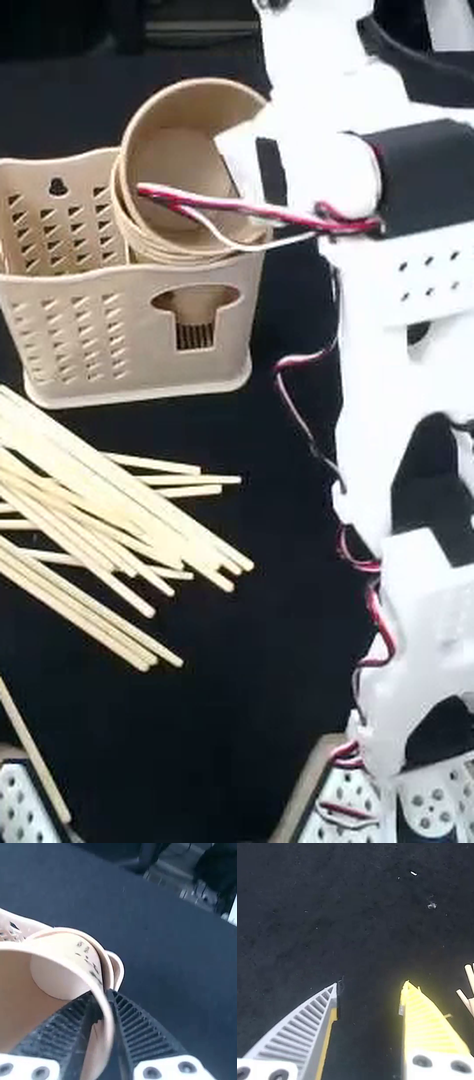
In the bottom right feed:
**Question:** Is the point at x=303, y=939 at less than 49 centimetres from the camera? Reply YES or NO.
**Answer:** YES

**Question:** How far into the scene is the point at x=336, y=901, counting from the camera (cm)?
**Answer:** Seen from the camera, the point at x=336, y=901 lies at a depth of 21.2 centimetres.

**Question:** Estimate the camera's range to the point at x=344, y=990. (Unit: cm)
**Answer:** The depth of the point at x=344, y=990 is 20.2 centimetres.

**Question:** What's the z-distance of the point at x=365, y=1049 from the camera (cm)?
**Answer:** From the lens, the point at x=365, y=1049 is about 19.6 centimetres away.

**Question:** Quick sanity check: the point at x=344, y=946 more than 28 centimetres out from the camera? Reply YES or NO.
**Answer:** NO

